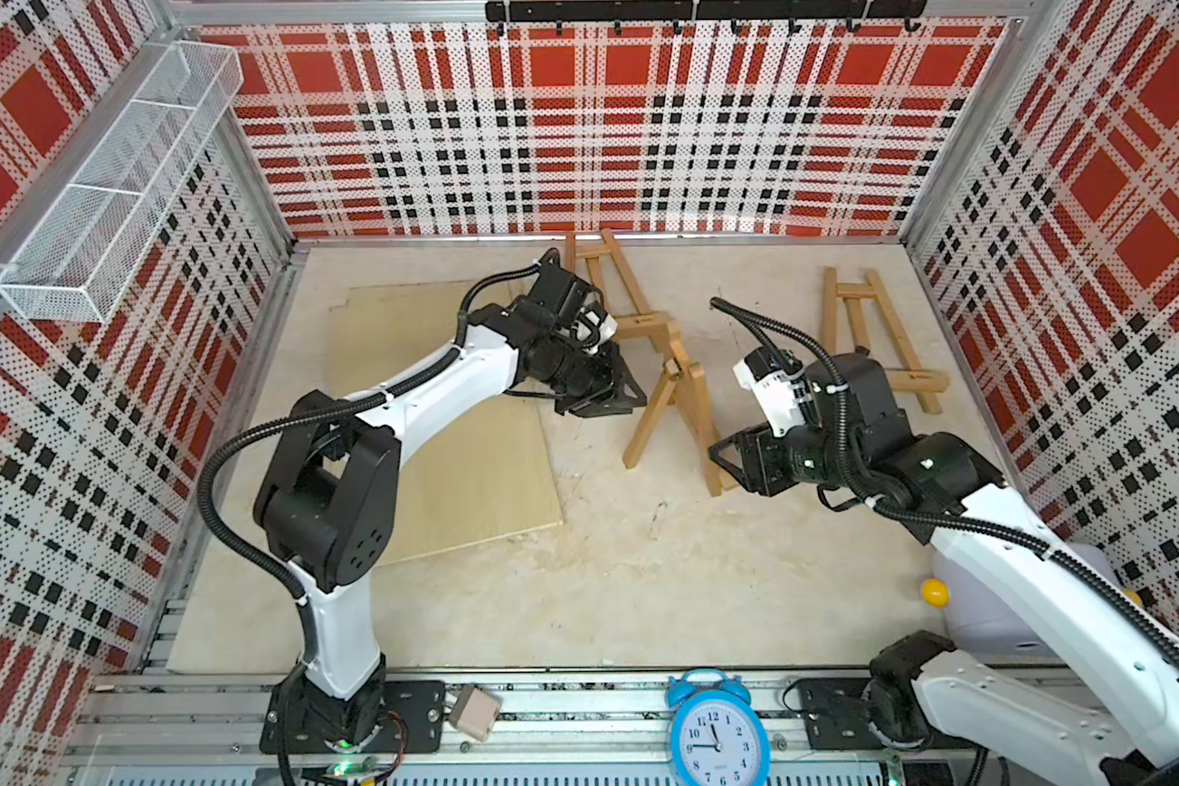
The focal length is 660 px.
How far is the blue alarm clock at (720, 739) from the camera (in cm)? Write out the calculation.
Physical size ≈ 10.1 cm
Opposite edges: (673, 744), (767, 734)
Size in pixels = √((767 − 673)² + (744 − 734)²) = 95 px
Distance from the camera = focal length × physical size / size in pixels = 660 × 10.1 / 95 = 70.2 cm
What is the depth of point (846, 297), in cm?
113.2
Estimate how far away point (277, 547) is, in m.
0.520
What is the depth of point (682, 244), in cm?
129.2
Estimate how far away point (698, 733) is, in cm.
71.7
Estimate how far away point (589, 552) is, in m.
0.872
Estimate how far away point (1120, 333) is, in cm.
80.4
